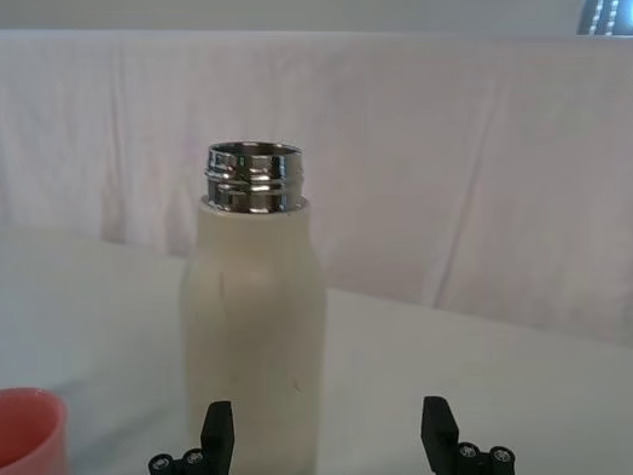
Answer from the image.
Relative to the camera, is the spot at pixel (366,145) nearer than the spot at pixel (627,351)?
1) Yes 2) No
2
What distance is there between the spot at pixel (584,293) and the spot at pixel (366,145)?
1) 311 mm 2) 202 mm
1
Can you tell me which is farther away, the spot at pixel (279,155) or the spot at pixel (540,464)?
1) the spot at pixel (279,155) 2) the spot at pixel (540,464)
2
Given the spot at pixel (584,293) and the spot at pixel (406,428), return the one closer to the camera.
1) the spot at pixel (584,293) 2) the spot at pixel (406,428)
2
What's the depth of the spot at pixel (271,412) in this frame?
1) 102 mm 2) 208 mm
2
how far apart the spot at pixel (406,428) and the spot at pixel (271,412)
1) 117 mm 2) 195 mm
2
